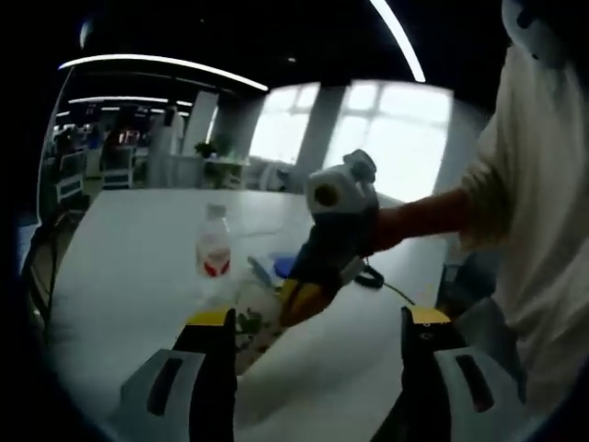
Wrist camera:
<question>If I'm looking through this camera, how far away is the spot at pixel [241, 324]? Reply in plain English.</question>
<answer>The estimated depth of the spot at pixel [241, 324] from the camera is 0.5 ft.</answer>
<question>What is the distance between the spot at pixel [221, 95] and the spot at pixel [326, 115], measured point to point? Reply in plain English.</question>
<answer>In the real scene, the spot at pixel [221, 95] and the spot at pixel [326, 115] are separated by 12.7 ft, point to point.</answer>
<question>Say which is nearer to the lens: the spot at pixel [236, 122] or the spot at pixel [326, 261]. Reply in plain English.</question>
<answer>Out of the spot at pixel [236, 122] and the spot at pixel [326, 261], closest to the camera is the spot at pixel [326, 261].</answer>
